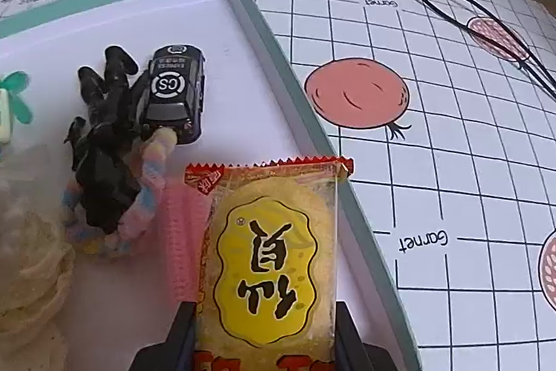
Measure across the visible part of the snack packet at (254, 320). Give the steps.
True span ≈ 3.6 cm
Edge pixels: (196, 320), (334, 320)
Span in pixels = 334 - 196 = 138 px
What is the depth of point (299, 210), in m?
0.115
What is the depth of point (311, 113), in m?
0.195
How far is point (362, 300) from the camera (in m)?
0.179
